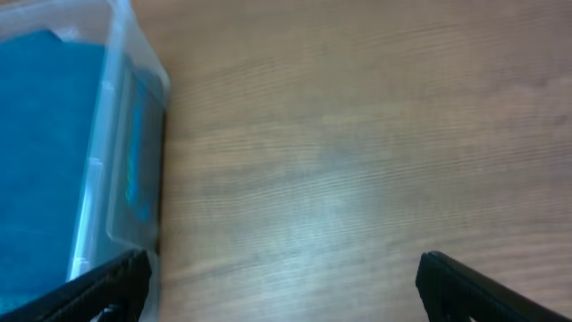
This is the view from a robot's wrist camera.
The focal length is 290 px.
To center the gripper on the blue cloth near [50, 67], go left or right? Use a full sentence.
With respect to the fingers, the blue cloth near [50, 67] is located on the left.
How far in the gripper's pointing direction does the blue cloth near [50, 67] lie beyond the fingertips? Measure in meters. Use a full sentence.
The forward distance from the fingertips along the gripper's pointing direction to the blue cloth near [50, 67] is 0.248 meters.
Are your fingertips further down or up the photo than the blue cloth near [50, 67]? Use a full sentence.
The fingertips are further down in the photo.
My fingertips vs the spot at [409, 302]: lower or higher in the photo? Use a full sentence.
The fingertips are higher in the photo.
